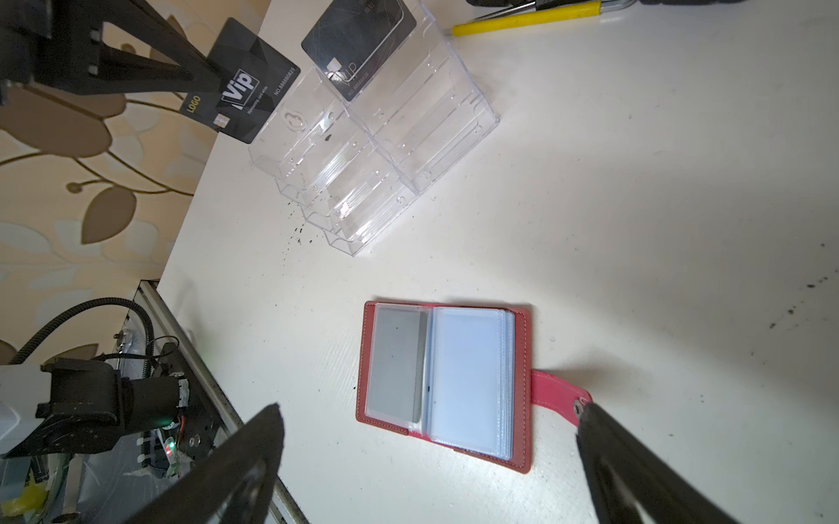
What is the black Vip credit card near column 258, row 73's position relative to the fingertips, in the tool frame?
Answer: The hand-frame displacement from the fingertips to the black Vip credit card near column 258, row 73 is 0.133 meters left, 0.105 meters up and 0.200 meters forward.
